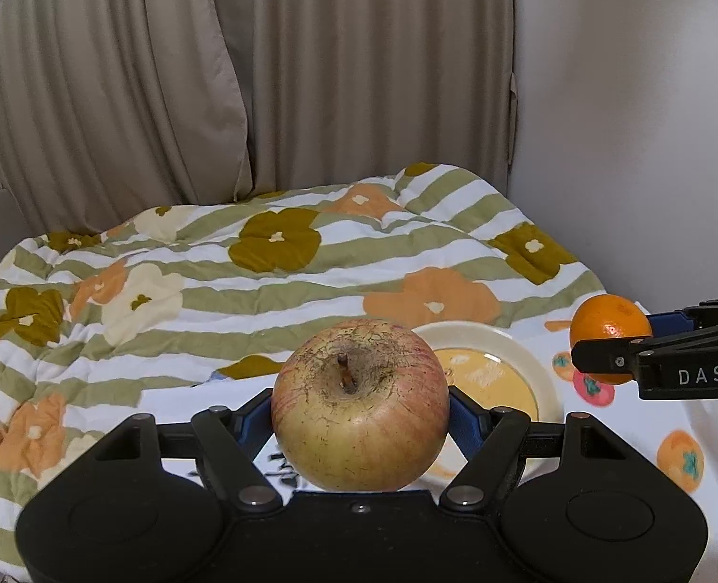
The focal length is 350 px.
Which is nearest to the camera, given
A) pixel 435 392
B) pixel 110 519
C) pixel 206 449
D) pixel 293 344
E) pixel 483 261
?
pixel 110 519

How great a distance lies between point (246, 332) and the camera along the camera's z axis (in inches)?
28.22

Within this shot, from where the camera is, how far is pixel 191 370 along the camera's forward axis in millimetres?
632

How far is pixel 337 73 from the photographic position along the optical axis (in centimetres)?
108.0

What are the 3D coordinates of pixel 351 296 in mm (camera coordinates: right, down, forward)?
(-16, 11, 760)

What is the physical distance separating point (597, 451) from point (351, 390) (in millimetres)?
80

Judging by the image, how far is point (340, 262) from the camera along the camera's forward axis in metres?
0.842

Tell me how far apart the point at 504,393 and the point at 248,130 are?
1.112 meters

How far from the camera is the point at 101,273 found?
879 mm

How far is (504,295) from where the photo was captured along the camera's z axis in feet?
2.414

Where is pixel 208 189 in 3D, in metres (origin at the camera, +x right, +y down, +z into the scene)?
(-0.526, -0.364, 1.128)

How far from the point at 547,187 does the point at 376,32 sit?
0.834m

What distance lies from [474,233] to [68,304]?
1.223 metres

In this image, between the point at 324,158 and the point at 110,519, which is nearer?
the point at 110,519

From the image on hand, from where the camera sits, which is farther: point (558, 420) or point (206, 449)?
point (558, 420)

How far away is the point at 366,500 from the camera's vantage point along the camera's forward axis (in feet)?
0.193

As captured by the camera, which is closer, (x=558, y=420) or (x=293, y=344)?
(x=558, y=420)

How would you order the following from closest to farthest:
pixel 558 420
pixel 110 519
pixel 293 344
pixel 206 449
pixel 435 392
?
pixel 110 519 < pixel 206 449 < pixel 435 392 < pixel 558 420 < pixel 293 344

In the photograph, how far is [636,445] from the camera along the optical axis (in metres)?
0.272

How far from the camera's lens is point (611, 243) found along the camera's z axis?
0.882 meters

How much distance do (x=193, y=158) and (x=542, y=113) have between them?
4.077 ft

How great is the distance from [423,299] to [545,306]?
278 mm

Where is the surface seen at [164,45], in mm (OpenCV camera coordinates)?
(-614, -799, 790)
